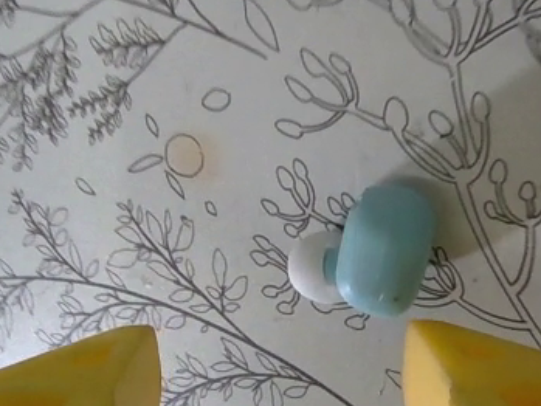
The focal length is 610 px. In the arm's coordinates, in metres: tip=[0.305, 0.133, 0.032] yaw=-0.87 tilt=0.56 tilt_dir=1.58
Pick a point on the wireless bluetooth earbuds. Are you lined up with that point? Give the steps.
Wireless bluetooth earbuds: pixel (377, 247)
Where the gripper would land: (326, 306)
Offset right in the picture ≈ 0.013 m
Offset up in the picture ≈ 0.015 m
Picture right, in the arm's axes = (cos(yaw), sin(yaw)) = (cos(-0.87), sin(-0.87)) = (0.645, -0.764)
Picture up, in the arm's axes = (-sin(yaw), cos(yaw)) = (0.764, 0.645)
Move = offset right * picture right + offset up * picture up = 0.013 * (0.645, -0.764) + 0.015 * (0.764, 0.645) = (0.020, 0.000) m
Target = tip + move = (0.305, 0.133) + (0.020, 0.000) = (0.325, 0.133) m
Length of the move = sqrt(0.020^2 + 0.000^2) = 0.02000 m
Lined up (within 0.02 m)? 0.02000 >= 0.02, so no
